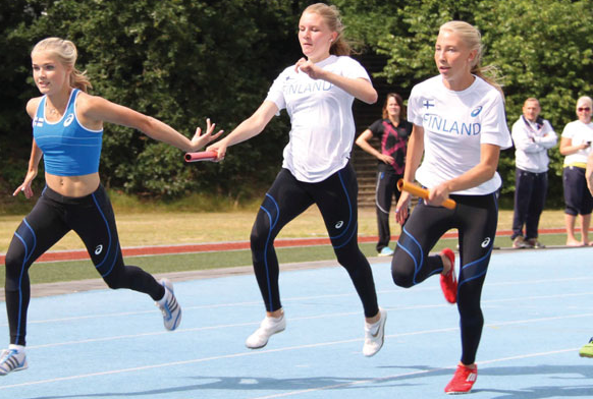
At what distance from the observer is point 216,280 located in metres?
12.7

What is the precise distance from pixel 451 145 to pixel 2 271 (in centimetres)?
900

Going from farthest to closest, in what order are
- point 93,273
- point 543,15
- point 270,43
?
point 270,43 → point 543,15 → point 93,273

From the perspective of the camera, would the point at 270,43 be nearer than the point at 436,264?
No

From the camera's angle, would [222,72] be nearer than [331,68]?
No

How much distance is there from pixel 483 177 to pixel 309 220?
21.0m

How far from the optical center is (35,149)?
727 centimetres

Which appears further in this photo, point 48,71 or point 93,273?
point 93,273

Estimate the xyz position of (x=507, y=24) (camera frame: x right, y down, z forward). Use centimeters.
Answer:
(596, -493, 3180)

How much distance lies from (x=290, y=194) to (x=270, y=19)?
29.2m

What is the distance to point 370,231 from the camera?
21.3m

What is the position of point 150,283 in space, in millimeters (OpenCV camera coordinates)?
(-943, 542, 7412)

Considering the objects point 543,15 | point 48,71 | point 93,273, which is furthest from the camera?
point 543,15

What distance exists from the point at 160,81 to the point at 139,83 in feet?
2.30

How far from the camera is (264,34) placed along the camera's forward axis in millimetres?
34163

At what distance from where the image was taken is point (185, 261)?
15.3m

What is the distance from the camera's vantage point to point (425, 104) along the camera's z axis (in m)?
6.49

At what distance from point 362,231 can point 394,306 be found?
11.0 metres

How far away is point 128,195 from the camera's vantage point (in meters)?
32.2

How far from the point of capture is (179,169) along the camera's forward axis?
105 ft

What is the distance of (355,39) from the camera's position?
113 feet

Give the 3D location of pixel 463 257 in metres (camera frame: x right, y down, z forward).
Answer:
(0.94, 0.32, 6.38)

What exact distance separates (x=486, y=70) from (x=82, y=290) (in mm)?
6282
